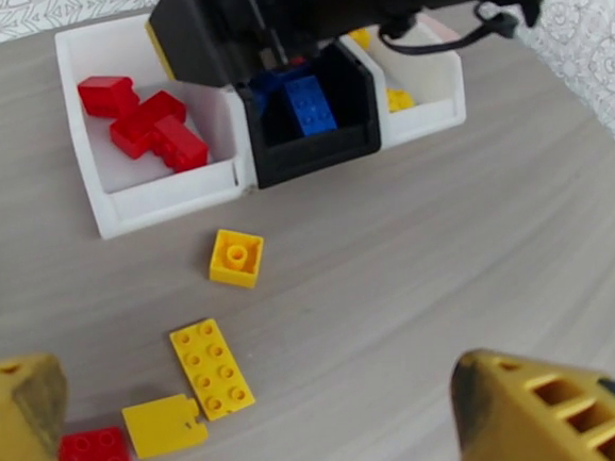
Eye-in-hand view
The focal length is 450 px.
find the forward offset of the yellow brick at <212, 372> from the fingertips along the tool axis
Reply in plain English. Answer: Only counting the approach direction, the yellow brick at <212, 372> is forward of the fingertip plane by 11.4 cm.
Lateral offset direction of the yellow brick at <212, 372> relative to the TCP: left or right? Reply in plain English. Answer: Horizontally, the yellow brick at <212, 372> is offset from the gripper to the left.
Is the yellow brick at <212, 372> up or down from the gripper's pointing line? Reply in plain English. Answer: In the gripper's own frame, the vertical direction toward the yellow brick at <212, 372> is down.
